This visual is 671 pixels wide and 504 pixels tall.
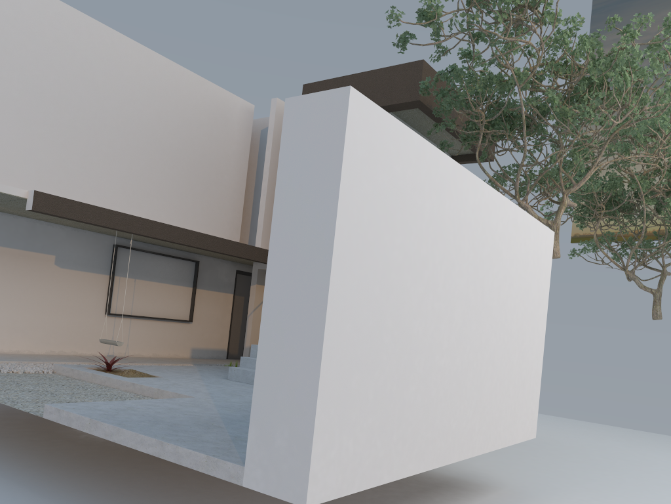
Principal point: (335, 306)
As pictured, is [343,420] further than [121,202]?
No

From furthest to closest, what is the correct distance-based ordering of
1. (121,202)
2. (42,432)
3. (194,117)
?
(194,117), (121,202), (42,432)

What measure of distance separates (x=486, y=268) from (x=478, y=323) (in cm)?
49

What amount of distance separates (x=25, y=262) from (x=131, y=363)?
2.32 m

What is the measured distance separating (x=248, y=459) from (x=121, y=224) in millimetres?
6036

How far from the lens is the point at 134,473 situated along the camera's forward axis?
5.73m

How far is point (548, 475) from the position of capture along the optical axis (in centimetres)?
766

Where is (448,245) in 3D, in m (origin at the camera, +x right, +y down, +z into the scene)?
(0.86, -0.47, 4.41)

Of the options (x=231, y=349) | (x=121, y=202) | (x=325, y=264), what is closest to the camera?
(x=325, y=264)

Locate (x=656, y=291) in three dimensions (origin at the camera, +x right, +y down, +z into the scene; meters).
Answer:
(7.51, -0.35, 13.54)

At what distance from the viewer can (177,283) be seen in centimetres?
1174

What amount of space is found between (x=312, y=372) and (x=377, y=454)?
89cm

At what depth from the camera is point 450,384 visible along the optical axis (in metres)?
4.60

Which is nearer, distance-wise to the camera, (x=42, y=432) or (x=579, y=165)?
(x=42, y=432)

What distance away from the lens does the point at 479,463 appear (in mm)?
7949

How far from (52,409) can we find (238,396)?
7.13 feet

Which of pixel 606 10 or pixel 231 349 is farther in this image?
pixel 606 10

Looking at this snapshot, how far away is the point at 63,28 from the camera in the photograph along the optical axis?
9.56m

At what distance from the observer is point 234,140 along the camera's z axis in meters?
12.8

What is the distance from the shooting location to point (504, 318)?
18.1 feet

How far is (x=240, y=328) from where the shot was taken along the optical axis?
43.8 feet

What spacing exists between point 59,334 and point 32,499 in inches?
225

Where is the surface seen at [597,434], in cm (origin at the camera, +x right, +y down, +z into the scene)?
(556, 270, 1226)
